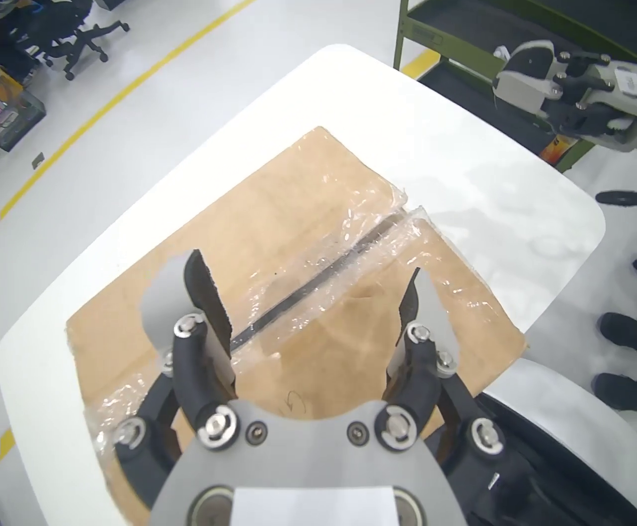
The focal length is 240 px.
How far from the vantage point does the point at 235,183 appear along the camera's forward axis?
42.0 cm

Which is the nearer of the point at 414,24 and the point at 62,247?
the point at 414,24

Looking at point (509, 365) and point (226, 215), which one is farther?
point (226, 215)

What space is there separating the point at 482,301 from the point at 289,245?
142 mm

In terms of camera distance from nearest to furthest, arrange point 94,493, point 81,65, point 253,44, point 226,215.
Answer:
point 226,215, point 94,493, point 253,44, point 81,65

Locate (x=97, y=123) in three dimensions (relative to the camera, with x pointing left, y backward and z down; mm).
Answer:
(1525, -1484, -965)

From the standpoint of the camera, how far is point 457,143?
0.385m

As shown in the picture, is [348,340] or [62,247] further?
[62,247]

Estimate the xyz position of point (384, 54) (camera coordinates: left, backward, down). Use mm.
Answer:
(-380, -1325, -1195)

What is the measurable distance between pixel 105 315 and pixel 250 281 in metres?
0.144

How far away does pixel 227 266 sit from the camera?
0.198 metres

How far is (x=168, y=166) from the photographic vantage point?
4.220 feet

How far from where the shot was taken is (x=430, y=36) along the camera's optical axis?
0.683m

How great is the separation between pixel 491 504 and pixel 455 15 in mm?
1368

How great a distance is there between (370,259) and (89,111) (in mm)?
2434

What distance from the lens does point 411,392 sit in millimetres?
71

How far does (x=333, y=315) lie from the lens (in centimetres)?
17.0

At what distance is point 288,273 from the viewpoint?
184 mm

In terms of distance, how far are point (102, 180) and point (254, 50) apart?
1264 millimetres

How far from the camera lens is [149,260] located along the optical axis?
0.211 m

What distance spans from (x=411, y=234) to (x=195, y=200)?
1.296 ft

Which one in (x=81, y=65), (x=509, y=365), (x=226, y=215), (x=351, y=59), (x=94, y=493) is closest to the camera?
(x=509, y=365)

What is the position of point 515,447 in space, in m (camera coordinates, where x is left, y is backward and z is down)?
(-0.470, -0.527, 0.439)
